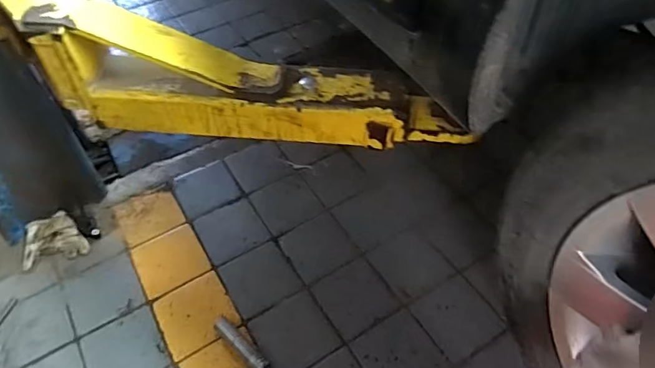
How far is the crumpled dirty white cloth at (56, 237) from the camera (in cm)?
109.9
